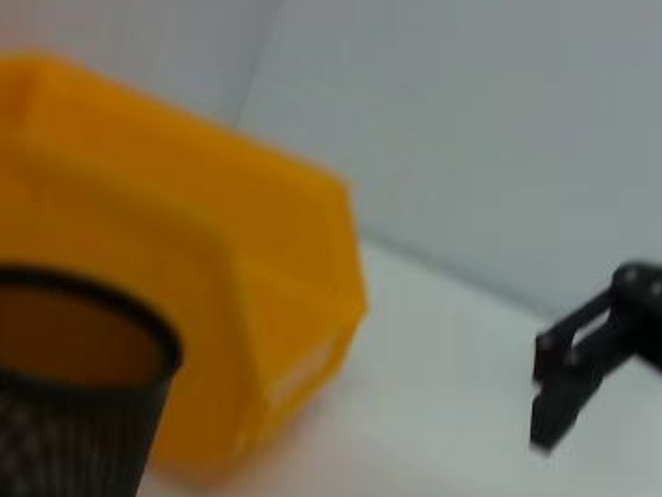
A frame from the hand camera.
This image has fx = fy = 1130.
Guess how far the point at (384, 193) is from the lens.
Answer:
887 millimeters
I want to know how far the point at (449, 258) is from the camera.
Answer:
876 millimeters
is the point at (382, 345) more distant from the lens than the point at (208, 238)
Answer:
Yep
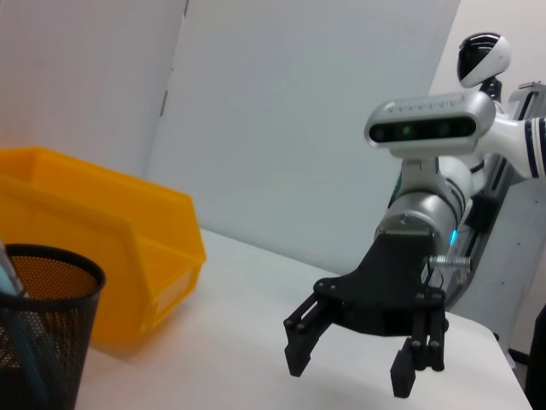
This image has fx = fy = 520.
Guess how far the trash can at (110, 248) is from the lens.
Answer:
427 millimeters
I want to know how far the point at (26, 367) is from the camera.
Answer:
306 millimeters
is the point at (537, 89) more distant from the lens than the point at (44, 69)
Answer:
Yep
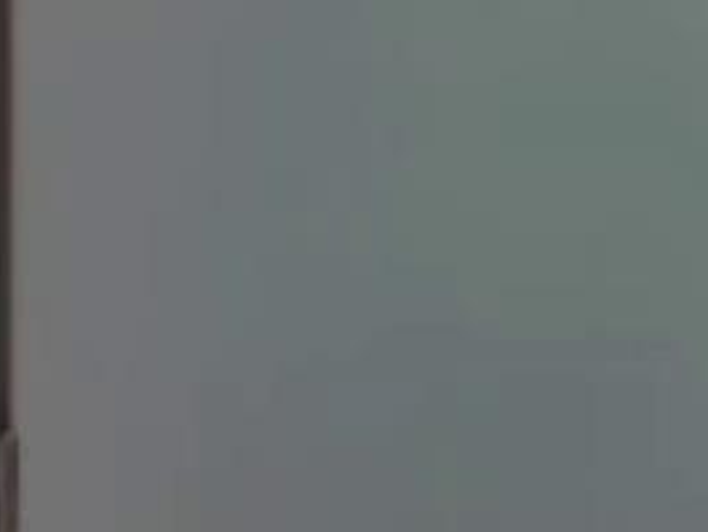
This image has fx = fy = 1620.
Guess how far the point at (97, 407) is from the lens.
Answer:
365 millimeters
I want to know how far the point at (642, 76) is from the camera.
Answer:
433 millimeters
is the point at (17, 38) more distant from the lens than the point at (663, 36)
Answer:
Nope
